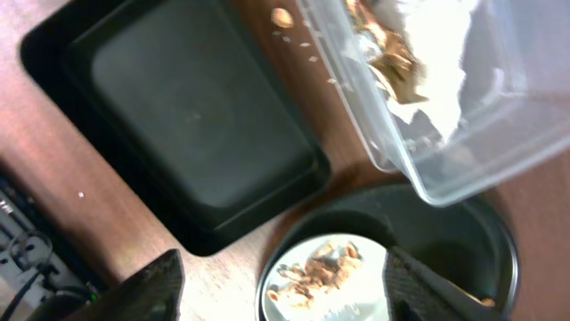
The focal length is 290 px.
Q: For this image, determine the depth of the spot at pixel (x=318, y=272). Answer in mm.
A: 366 millimeters
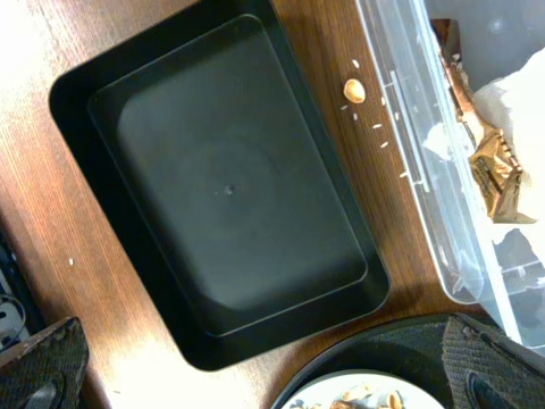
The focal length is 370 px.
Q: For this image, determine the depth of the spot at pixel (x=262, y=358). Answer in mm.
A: 355 millimeters
